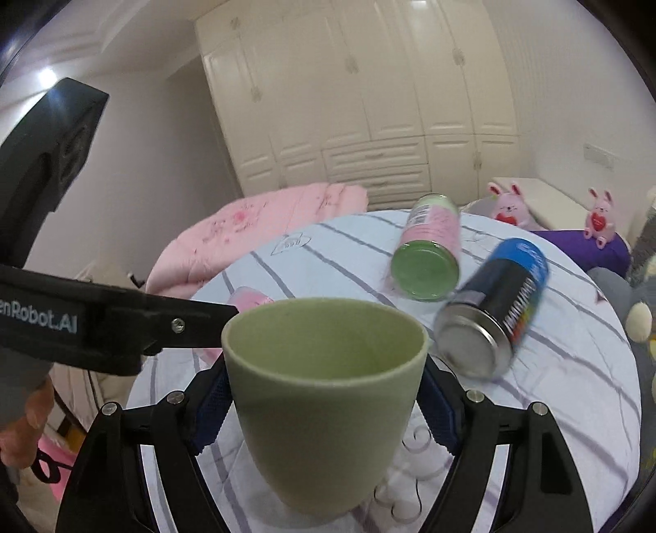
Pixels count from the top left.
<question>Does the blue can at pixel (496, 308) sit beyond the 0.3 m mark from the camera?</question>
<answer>no</answer>
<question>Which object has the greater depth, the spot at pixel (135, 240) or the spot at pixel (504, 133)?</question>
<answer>spot at pixel (135, 240)</answer>
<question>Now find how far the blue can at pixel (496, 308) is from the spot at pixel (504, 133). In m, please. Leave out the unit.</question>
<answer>2.06</answer>
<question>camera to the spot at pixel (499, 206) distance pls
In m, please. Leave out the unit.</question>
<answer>0.49</answer>
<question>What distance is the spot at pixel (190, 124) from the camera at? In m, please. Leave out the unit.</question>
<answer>2.51</answer>
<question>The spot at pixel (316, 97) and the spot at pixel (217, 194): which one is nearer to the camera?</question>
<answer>spot at pixel (316, 97)</answer>
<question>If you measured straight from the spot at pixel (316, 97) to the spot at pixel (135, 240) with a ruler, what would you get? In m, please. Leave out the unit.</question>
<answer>2.13</answer>
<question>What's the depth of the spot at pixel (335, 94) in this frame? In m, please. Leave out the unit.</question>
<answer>1.51</answer>
